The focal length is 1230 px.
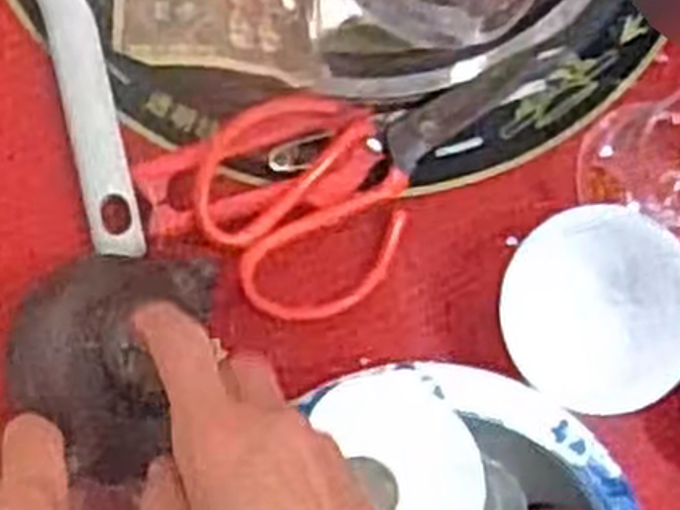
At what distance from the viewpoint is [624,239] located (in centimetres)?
54.6

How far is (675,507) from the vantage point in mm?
621

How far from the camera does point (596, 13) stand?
1.999ft

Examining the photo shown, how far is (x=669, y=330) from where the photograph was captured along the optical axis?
1.809 feet

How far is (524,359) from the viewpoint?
54.8 centimetres

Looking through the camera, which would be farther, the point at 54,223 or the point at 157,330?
the point at 54,223

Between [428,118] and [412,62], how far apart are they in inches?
1.11

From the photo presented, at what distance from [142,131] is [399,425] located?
18.2 cm

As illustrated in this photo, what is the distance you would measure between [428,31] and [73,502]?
10.80 inches

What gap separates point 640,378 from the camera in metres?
0.55

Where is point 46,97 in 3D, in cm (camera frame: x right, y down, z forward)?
(-13.7, -7.3, 56.9)

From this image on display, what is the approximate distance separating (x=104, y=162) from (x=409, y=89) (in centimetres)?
14.8

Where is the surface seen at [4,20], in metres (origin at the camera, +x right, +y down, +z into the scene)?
(-0.156, -0.109, 0.570)

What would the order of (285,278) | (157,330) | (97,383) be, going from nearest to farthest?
1. (157,330)
2. (97,383)
3. (285,278)

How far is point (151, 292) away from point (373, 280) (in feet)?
0.37

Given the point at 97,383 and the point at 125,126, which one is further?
the point at 125,126

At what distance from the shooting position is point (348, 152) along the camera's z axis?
1.897 ft

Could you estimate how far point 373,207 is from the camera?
0.58 metres

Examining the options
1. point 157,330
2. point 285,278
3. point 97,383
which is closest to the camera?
point 157,330

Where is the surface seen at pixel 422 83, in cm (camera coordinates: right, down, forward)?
(3.9, -8.2, 59.0)

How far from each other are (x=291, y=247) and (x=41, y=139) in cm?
12.6

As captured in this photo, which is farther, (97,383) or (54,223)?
(54,223)

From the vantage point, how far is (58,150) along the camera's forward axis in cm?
56.6
